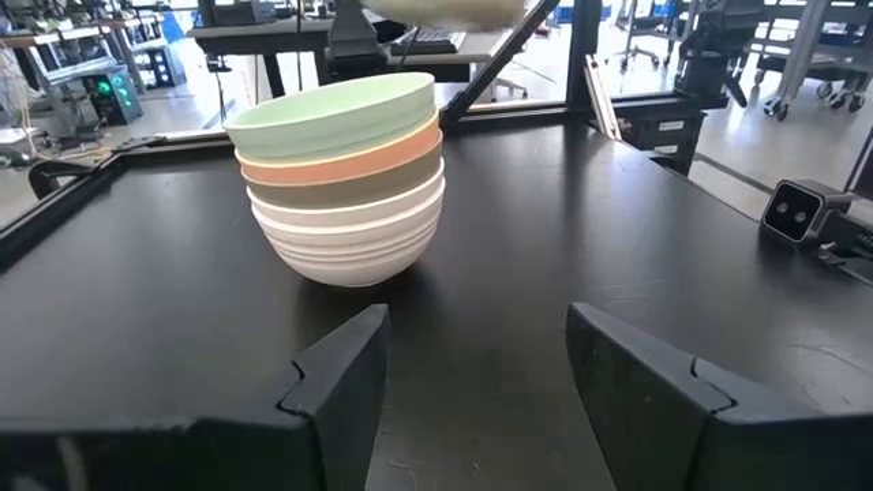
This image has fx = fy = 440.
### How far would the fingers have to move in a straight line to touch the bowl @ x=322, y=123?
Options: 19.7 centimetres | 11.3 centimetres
19.7 centimetres

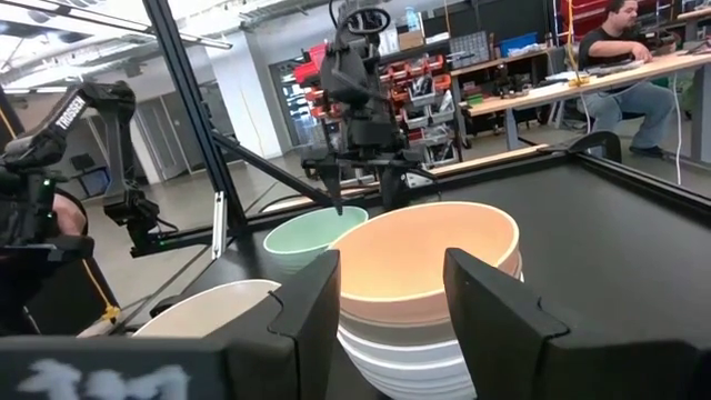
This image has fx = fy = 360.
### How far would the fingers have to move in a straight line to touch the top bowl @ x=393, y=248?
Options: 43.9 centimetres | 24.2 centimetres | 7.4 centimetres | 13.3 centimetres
24.2 centimetres

